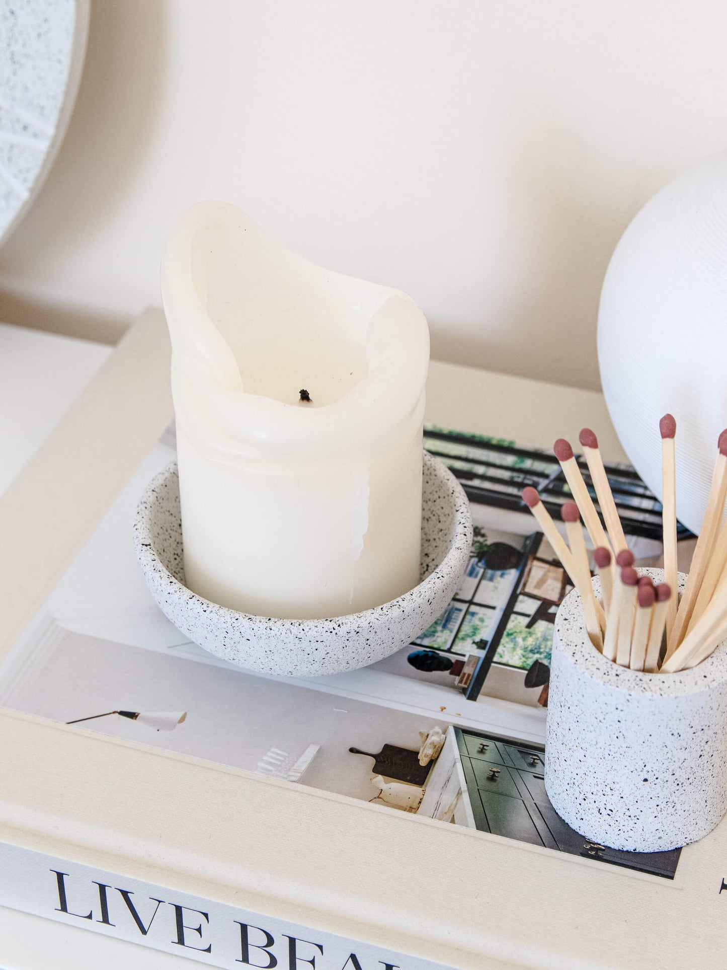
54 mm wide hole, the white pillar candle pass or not no
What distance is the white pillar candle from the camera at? approx. 395 mm
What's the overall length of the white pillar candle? approx. 117 mm
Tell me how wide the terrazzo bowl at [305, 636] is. approx. 86 mm
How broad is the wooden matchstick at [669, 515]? approx. 4 mm
